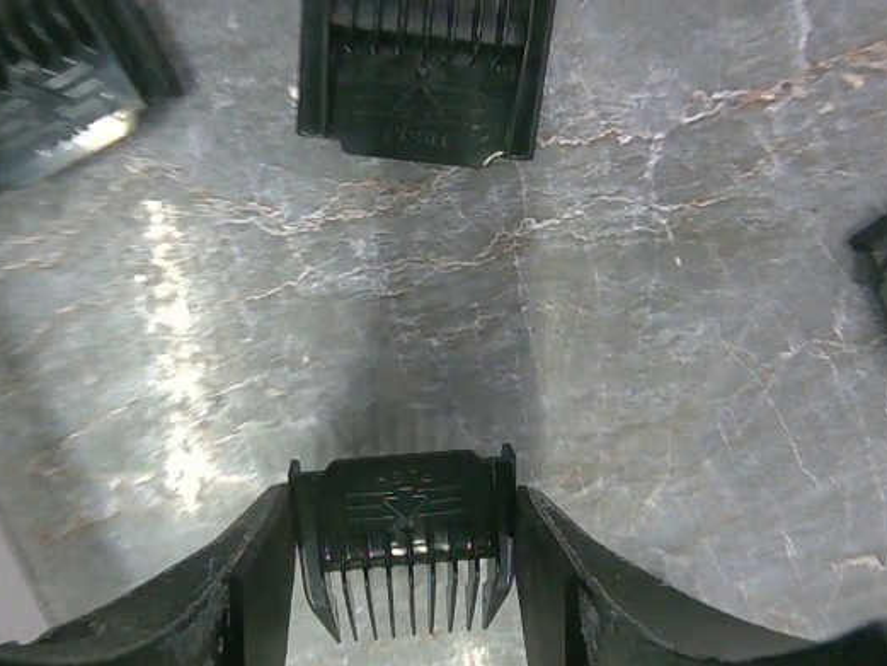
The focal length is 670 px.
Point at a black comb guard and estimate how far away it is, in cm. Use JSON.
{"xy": [417, 80], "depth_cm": 13.2}
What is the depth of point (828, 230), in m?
0.153
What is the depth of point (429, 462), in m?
0.143
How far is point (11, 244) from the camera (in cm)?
14.9
